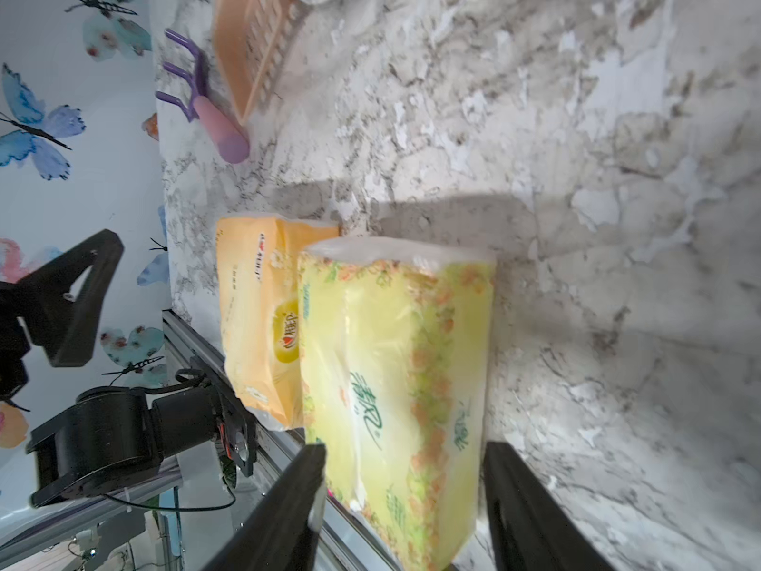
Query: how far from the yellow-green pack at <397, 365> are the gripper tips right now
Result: It's 1.2 in.
